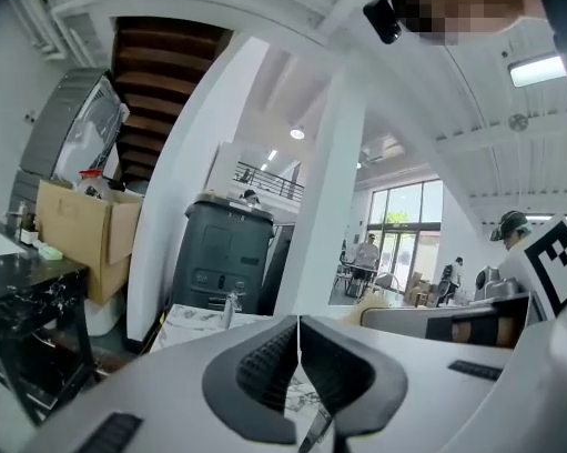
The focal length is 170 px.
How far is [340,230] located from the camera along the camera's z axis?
0.863 metres

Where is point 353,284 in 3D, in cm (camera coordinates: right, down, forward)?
(174.3, 146.5, 384.7)

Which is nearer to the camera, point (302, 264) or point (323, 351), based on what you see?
point (323, 351)

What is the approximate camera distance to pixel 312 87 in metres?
2.830

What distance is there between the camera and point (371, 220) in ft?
18.700

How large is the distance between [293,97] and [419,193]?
5088mm

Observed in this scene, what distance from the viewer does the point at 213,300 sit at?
0.915 m

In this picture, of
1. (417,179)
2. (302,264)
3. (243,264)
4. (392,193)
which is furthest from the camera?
(392,193)

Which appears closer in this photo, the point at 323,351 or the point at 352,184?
the point at 323,351

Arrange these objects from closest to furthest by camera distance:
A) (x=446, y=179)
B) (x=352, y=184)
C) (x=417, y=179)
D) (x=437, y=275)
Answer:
(x=352, y=184)
(x=446, y=179)
(x=437, y=275)
(x=417, y=179)

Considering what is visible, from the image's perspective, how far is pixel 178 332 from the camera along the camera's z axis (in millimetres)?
496

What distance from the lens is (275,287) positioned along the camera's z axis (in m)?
1.311

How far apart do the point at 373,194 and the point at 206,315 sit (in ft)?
21.815

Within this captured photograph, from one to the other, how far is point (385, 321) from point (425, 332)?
0.034m

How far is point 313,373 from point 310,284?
0.758 m

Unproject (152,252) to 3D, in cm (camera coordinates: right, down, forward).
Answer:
(-72.0, 13.5, 79.7)

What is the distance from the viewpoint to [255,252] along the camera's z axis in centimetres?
104.3

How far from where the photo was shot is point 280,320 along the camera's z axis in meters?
0.096

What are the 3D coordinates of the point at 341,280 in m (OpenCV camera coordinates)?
(1.523, 1.433, 4.160)

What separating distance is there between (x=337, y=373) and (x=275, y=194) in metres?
5.930

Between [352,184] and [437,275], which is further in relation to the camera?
[437,275]

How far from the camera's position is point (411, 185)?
16.747 feet

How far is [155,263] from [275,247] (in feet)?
2.983
